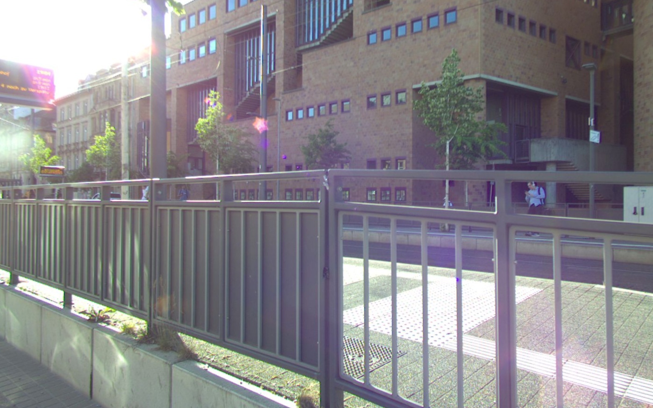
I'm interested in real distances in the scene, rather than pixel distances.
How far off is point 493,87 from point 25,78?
27026 mm

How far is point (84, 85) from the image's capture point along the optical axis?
66.8 meters

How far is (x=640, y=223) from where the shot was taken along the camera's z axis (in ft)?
38.4

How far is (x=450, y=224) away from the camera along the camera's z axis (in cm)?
1461

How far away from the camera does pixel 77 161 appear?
67.5 metres

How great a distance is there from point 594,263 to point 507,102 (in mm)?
23584

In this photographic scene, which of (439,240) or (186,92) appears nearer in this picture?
(439,240)

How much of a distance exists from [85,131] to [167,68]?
70941 millimetres

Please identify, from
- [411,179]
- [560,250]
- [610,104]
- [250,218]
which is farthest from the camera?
[610,104]

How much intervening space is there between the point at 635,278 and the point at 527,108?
1061 inches

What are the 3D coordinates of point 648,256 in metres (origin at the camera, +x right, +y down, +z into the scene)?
(6.47, 1.02, 9.35)

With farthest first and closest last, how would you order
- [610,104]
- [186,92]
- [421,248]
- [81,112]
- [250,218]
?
[81,112] → [186,92] → [610,104] → [250,218] → [421,248]

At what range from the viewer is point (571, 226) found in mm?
13085

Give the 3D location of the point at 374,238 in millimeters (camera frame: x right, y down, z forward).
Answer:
(1438, 986, 13807)

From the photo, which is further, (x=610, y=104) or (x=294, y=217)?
(x=610, y=104)

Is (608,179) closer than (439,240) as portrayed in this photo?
No

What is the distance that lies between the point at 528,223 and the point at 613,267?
434 centimetres

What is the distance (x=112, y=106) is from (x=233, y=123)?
24451 mm

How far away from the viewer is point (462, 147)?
25.0m

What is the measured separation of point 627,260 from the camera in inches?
377

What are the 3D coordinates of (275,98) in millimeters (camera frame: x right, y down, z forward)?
(-4248, -8624, 39023)

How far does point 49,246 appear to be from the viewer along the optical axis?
4032mm

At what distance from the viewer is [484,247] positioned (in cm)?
1160
